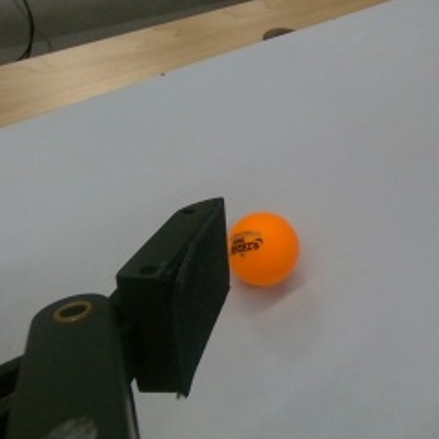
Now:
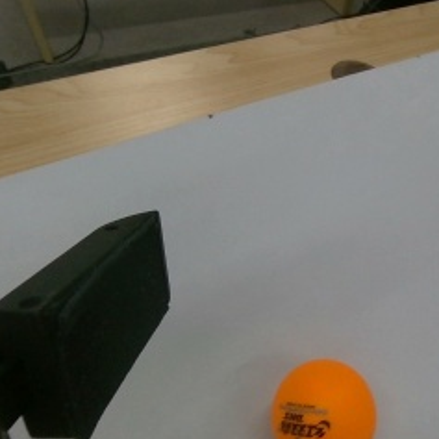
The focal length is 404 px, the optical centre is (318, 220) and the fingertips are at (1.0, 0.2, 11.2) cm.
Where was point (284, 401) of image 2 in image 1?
[234, 233]
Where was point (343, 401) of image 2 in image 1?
[273, 231]
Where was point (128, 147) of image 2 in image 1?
[98, 100]
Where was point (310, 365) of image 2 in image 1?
[254, 215]
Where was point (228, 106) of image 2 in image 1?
[177, 66]
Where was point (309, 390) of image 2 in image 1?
[252, 225]
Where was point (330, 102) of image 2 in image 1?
[263, 58]
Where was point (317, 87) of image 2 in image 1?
[251, 47]
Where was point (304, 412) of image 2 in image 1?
[245, 235]
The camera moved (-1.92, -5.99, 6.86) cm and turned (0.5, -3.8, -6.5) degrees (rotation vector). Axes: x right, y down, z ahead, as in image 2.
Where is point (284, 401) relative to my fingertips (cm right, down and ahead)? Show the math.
Match in image 1: (234, 233)
Lens distortion: small
With the camera's turn undone = (234, 233) rotated by (-0.5, 3.8, 6.5) degrees = (260, 228)
Shift in y = 228 - 401 = -173 px
Pixels from centre = 228 - 220 = 8 px
Depth = (focal length * move down - pixels from centre * move ahead) / shift = (404 * (-5.99) - 8 * 6.86) / (-173) = (-2419.96 - 54.88) / (-173) = -2474.84 / (-173) = 14.3 cm
Right of the camera = (x - centre x) * depth / focal length = (284 - 318) * 14.3 / 404 = -1.2 cm
Down from the camera = (y - centre y) * depth / focal length = (401 - 220) * 14.3 / 404 = 6.4 cm
Offset = (right, down, depth) - fingertips = (-1.2, 6.4, 14.3) - (1.0, 0.2, 11.2) = (-2.2, 6.2, 3.1) cm
Is that point where the fingertips would close? no
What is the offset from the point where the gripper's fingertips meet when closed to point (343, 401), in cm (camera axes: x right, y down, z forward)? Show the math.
Match in image 1: (273, 231)
Lens distortion: small
With the camera's turn undone = (273, 231) rotated by (-0.5, 3.8, 6.5) degrees = (299, 231)
Shift in y = 231 - 401 = -170 px
Pixels from centre = 231 - 220 = 11 px
Depth = (focal length * move down - pixels from centre * move ahead) / shift = (404 * (-5.99) - 11 * 6.86) / (-170) = (-2419.96 - 75.46) / (-170) = -2495.42 / (-170) = 14.7 cm
Right of the camera = (x - centre x) * depth / focal length = (343 - 318) * 14.7 / 404 = 0.9 cm
Down from the camera = (y - centre y) * depth / focal length = (401 - 220) * 14.7 / 404 = 6.6 cm
Offset = (right, down, depth) - fingertips = (0.9, 6.6, 14.7) - (1.0, 0.2, 11.2) = (-0.1, 6.4, 3.5) cm
Is that point where the fingertips would close? no
